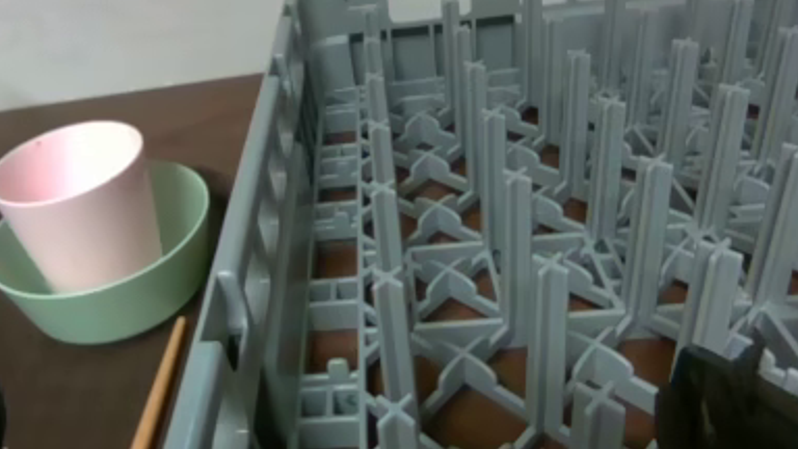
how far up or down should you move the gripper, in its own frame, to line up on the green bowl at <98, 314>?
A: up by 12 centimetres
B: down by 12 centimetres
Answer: B
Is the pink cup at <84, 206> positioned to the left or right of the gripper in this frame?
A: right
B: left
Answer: B
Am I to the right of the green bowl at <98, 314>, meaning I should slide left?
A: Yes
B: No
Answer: A
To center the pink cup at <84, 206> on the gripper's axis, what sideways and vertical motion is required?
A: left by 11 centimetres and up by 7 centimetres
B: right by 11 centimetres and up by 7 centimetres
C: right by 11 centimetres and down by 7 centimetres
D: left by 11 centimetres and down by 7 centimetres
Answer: D
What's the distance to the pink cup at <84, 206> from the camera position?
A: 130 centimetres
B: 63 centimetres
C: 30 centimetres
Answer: C
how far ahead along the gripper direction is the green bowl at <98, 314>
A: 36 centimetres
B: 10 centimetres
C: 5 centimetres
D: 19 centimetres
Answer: D
